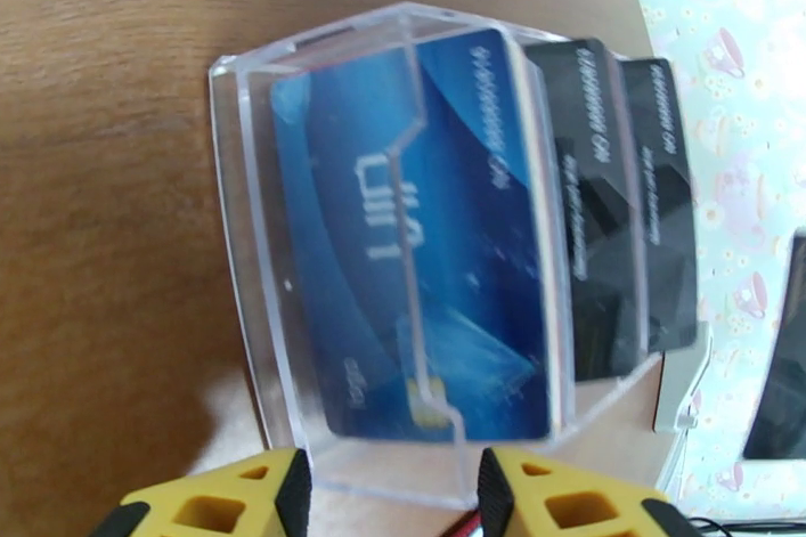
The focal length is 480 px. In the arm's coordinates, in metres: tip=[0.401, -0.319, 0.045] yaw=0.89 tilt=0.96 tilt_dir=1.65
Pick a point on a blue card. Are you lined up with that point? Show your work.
Blue card: pixel (423, 242)
Going straight down, the gripper lands at: (361, 443)
Offset right in the image ~ -0.002 m
Offset up in the image ~ 0.045 m
Image right, in the arm's axes = (cos(yaw), sin(yaw)) = (cos(0.89), sin(0.89)) = (0.629, 0.777)
Image up, in the arm's axes = (-sin(yaw), cos(yaw)) = (-0.777, 0.629)
Move = offset right * image right + offset up * image up = -0.002 * (0.629, 0.777) + 0.045 * (-0.777, 0.629) = (-0.036, 0.027) m
Goal = tip + move = (0.401, -0.319) + (-0.036, 0.027) = (0.365, -0.292) m
Distance to move = sqrt((-0.036)**2 + 0.027**2) = 0.045 m
Lined up (within 0.02 m)? 0.045 >= 0.02, so no
